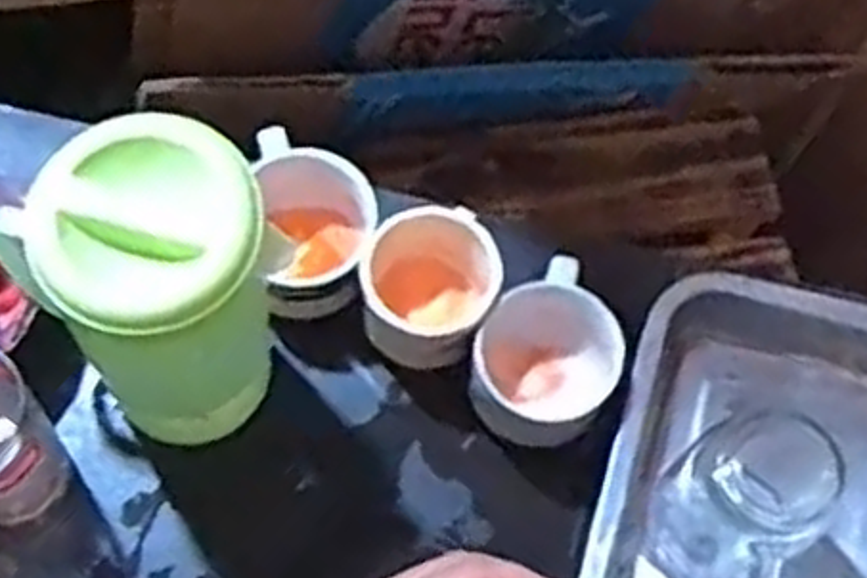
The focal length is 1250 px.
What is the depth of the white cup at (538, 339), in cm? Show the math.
Opposite edges: (555, 256), (554, 448)
Actual size ~ 11.2 cm
Size in pixels = sqrt((555 - 554)**2 + (448 - 256)**2) = 192 px
Depth = focal length * actual size / size in pixels = 1250 * 11.2 / 192 = 72.9 cm
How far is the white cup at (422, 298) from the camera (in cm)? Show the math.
Opposite edges: (431, 204), (431, 370)
Actual size ~ 9.6 cm
Size in pixels = 370 - 204 = 166 px
Depth = focal length * actual size / size in pixels = 1250 * 9.6 / 166 = 72.3 cm
